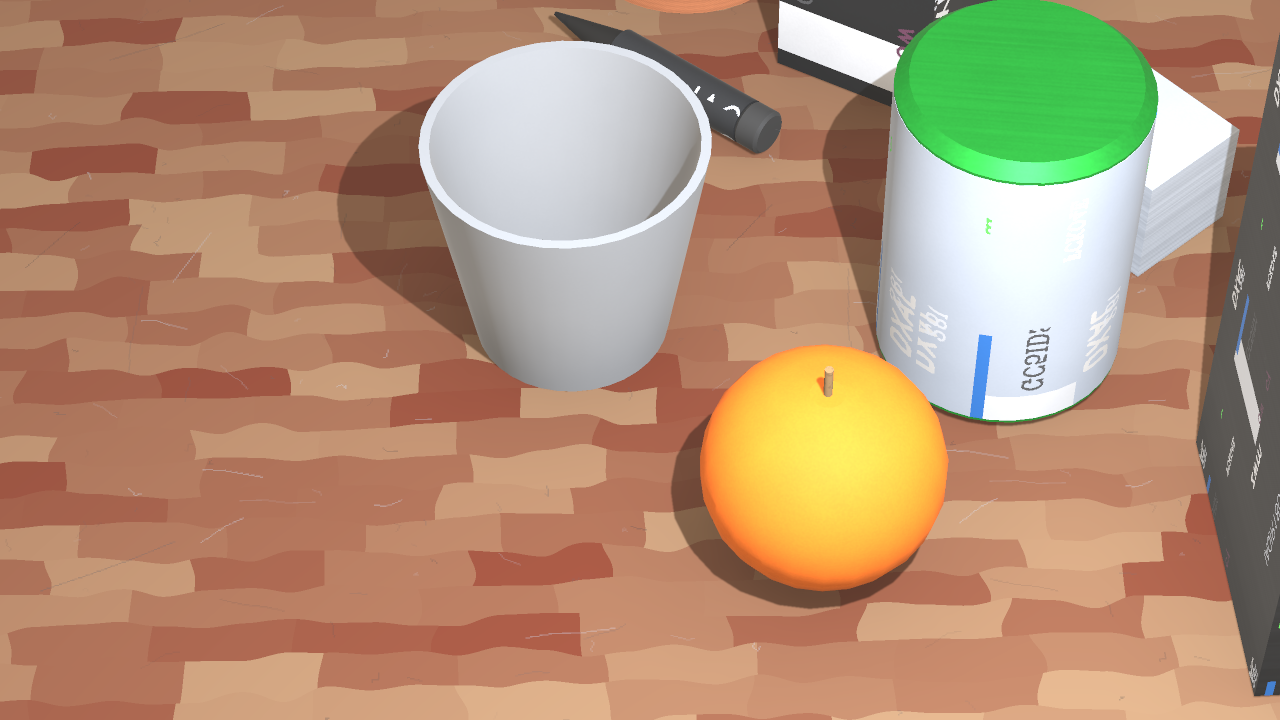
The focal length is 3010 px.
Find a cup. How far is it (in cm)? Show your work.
Pixel: (567, 180)
Edge pixels: (531, 44), (640, 368)
Size in the image = sqrt((640 - 531)**2 + (368 - 44)**2) = 342 px
True size ~ 10.3 cm
Depth = focal length * true size / size in the image = 3010 * 10.3 / 342 = 90.7 cm
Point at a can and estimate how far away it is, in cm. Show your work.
Pixel: (1012, 206)
Edge pixels: (885, 189), (1136, 231)
Size in the image = sqrt((1136 - 885)**2 + (231 - 189)**2) = 254 px
True size ~ 7.2 cm
Depth = focal length * true size / size in the image = 3010 * 7.2 / 254 = 85.3 cm
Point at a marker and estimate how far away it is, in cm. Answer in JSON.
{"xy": [712, 91], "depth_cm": 97.6}
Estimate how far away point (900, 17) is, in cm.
95.9
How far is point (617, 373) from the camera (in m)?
0.91
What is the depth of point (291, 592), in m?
0.86
